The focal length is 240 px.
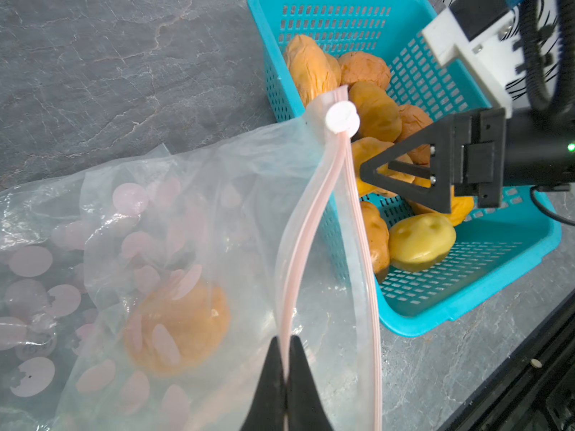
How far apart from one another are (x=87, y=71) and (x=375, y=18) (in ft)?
1.202

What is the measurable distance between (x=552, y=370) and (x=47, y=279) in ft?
1.982

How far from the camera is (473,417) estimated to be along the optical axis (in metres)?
0.287

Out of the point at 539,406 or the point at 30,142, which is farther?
the point at 539,406

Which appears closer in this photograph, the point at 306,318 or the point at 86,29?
the point at 306,318

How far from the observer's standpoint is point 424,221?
0.276 meters

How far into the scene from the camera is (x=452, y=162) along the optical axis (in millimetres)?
175

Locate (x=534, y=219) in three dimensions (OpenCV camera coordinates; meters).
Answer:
(0.276, 0.004, 0.273)

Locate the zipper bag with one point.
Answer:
[202,208]

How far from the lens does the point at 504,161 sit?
0.593ft

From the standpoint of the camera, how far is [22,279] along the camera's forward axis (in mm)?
198

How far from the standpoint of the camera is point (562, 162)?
166mm

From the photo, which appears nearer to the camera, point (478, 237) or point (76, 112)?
point (76, 112)

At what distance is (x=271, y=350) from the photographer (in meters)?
0.084

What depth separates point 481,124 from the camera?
0.168 m

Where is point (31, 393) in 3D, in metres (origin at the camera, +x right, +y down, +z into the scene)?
(-0.196, 0.127, 0.180)

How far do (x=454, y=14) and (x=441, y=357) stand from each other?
0.331 m

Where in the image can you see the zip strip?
[296,253]

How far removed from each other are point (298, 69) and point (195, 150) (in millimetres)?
143

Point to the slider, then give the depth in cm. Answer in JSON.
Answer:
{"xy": [342, 117], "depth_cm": 12.4}
